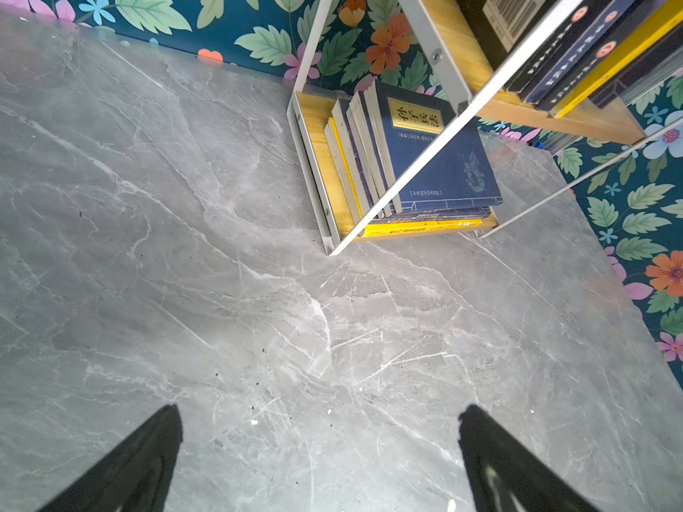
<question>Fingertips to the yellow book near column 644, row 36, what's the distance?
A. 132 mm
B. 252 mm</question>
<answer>B. 252 mm</answer>
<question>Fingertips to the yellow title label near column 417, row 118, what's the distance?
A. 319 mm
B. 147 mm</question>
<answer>A. 319 mm</answer>
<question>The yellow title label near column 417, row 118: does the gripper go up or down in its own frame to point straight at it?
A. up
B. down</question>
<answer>A. up</answer>
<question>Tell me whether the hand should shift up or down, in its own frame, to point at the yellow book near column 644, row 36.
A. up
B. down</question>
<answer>A. up</answer>
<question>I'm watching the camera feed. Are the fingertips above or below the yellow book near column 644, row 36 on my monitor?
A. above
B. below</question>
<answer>B. below</answer>
